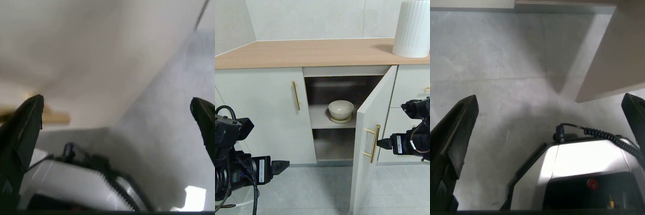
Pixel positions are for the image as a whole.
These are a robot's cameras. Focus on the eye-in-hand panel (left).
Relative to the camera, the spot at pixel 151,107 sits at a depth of 0.729 metres.
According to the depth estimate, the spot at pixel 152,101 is 0.730 metres from the camera.
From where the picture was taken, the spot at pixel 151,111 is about 0.728 metres away.
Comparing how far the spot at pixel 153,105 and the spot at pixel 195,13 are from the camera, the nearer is the spot at pixel 195,13.
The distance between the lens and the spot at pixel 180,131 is 0.699 metres.
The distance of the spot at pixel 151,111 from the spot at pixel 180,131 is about 0.121 metres.
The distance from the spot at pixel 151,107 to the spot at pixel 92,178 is 0.356 metres.
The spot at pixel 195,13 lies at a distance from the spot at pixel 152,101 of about 0.314 metres.
